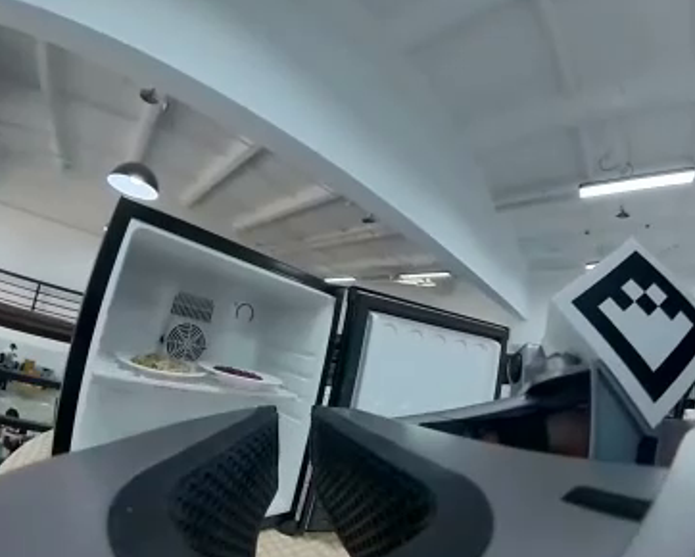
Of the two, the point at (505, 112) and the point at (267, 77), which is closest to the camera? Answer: point at (267, 77)
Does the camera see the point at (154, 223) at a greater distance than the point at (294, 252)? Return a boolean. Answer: false
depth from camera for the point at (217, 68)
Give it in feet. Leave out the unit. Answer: 3.7
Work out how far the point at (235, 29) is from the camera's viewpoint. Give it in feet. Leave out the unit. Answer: 4.0
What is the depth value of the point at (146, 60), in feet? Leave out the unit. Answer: 2.9
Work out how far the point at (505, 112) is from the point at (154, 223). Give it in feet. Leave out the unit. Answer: 11.6
